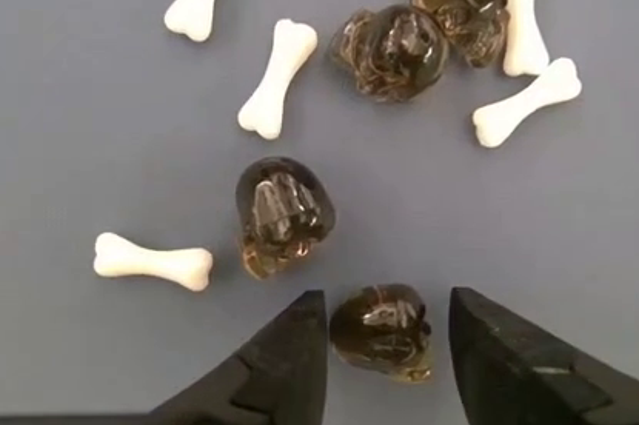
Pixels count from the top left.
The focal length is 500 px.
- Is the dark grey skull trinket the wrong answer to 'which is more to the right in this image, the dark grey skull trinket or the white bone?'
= no
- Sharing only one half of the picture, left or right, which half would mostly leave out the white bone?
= right
